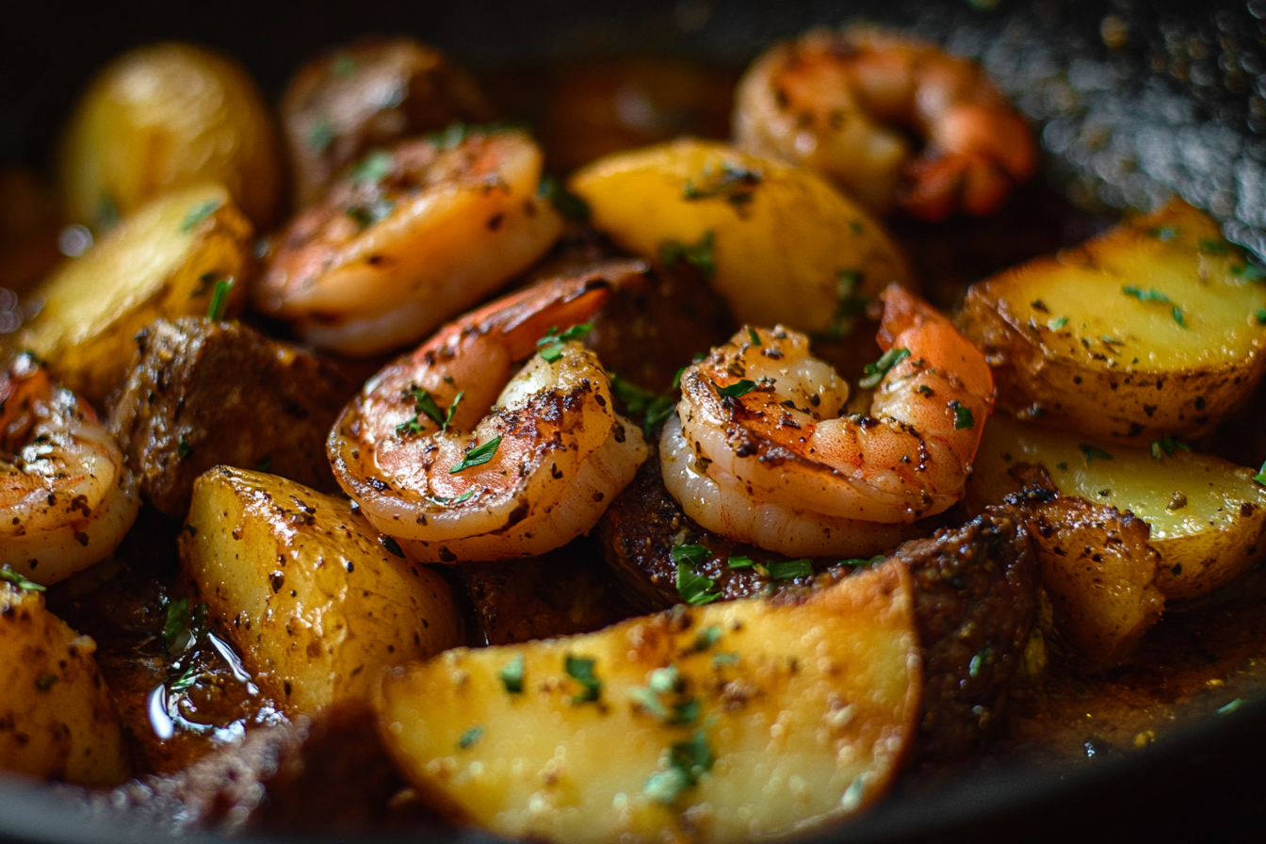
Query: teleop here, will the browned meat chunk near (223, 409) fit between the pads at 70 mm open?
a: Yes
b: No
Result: a: Yes
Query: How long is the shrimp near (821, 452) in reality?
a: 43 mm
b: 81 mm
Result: a: 43 mm
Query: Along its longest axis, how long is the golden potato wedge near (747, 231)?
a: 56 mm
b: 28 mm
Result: a: 56 mm
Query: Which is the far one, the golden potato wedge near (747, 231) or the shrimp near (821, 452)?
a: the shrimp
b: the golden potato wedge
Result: b: the golden potato wedge
